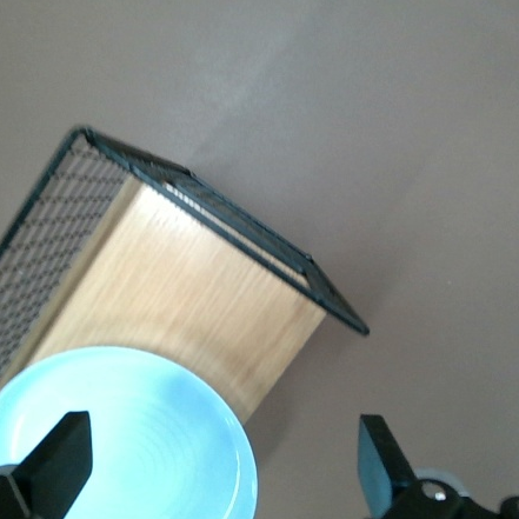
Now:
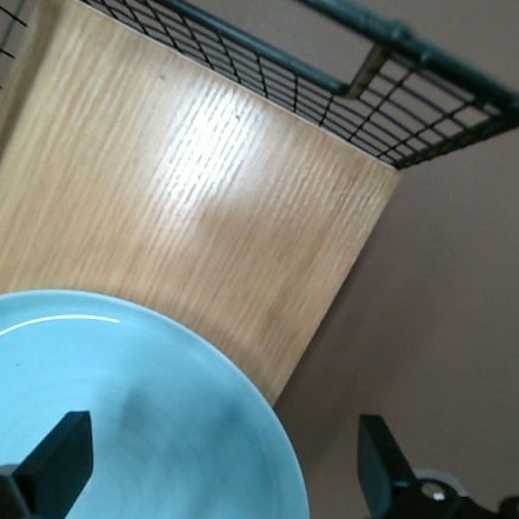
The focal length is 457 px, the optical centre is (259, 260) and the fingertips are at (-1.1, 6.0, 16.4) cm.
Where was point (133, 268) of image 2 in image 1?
[169, 333]
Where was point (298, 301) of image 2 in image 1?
[266, 365]
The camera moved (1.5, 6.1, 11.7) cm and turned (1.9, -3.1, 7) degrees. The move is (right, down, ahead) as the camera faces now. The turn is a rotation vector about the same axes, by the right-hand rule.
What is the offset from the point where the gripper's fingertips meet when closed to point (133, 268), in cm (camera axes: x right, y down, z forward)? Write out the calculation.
In image 1: (169, 333)
Lens distortion: small
With the camera's turn undone = (169, 333) rotated by (-1.9, 3.1, -7) degrees = (204, 357)
Shift in y = 357 − 268 = 89 px
Pixels from centre = 357 − 260 = 97 px
Depth = (focal length × move down − pixels from centre × move ahead) ÷ shift = (457 × 6.1 − 97 × 11.7) ÷ 89 = (2787.7 − 1134.9) ÷ 89 = 1652.8 ÷ 89 = 18.6 cm
Right of the camera = (x − centre x) × depth ÷ focal length = (133 − 259) × 18.6 ÷ 457 = -5.1 cm
Down from the camera = (y − centre y) × depth ÷ focal length = (268 − 260) × 18.6 ÷ 457 = 0.3 cm
Offset = (right, down, depth) − fingertips = (-5.1, 0.3, 18.6) − (-1.1, 6.0, 16.4) = (-4.0, -5.7, 2.2) cm
Would closing now pinch that exact spot? no
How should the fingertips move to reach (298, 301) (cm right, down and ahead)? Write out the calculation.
In image 1: (266, 365)
Lens distortion: small
With the camera's turn undone = (266, 365) rotated by (-1.9, 3.1, -7) degrees = (305, 378)
Shift in y = 378 − 301 = 77 px
Pixels from centre = 378 − 260 = 118 px
Depth = (focal length × move down − pixels from centre × move ahead) ÷ shift = (457 × 6.1 − 118 × 11.7) ÷ 77 = (2787.7 − 1380.6) ÷ 77 = 1407.1 ÷ 77 = 18.3 cm
Right of the camera = (x − centre x) × depth ÷ focal length = (298 − 259) × 18.3 ÷ 457 = 1.6 cm
Down from the camera = (y − centre y) × depth ÷ focal length = (301 − 260) × 18.3 ÷ 457 = 1.6 cm
Offset = (right, down, depth) − fingertips = (1.6, 1.6, 18.3) − (-1.1, 6.0, 16.4) = (2.7, -4.4, 1.9) cm
Would closing now pinch that exact spot? no
